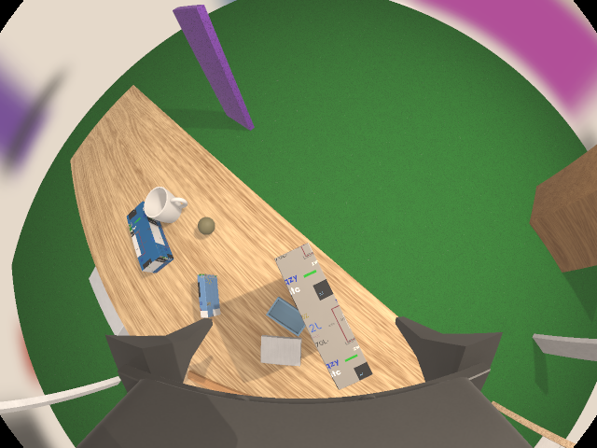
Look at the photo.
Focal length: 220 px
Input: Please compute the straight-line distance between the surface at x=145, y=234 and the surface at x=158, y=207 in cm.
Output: 8.5 cm
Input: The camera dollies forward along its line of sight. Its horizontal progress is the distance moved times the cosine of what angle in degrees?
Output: 73°
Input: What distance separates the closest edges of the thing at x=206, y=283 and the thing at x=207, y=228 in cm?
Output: 8.9 cm
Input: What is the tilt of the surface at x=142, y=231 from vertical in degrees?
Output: 90°
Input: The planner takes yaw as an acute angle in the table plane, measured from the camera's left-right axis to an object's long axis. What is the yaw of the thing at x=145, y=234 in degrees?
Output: 56°
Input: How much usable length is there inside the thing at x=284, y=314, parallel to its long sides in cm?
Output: 6.9 cm
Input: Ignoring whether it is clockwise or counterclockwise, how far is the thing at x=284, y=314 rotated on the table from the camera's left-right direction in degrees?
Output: 33°
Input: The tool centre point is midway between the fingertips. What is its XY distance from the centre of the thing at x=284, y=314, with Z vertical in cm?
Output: 6.7 cm
